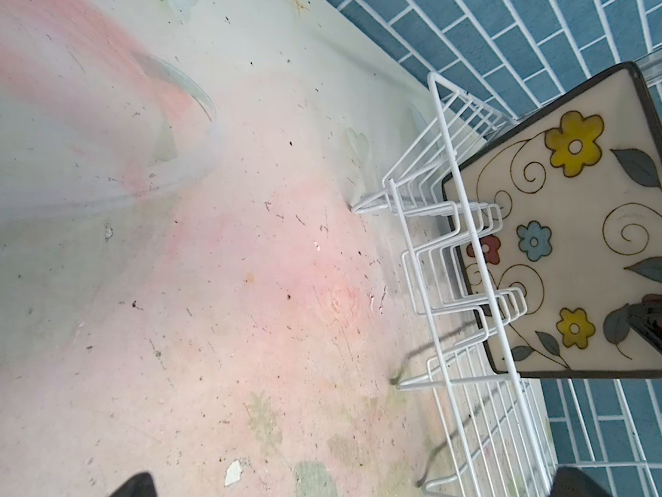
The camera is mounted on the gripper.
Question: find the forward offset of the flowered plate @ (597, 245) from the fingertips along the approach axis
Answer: about 24.2 cm

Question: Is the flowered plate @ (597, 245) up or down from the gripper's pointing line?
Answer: down

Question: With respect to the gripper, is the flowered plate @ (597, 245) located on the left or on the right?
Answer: right

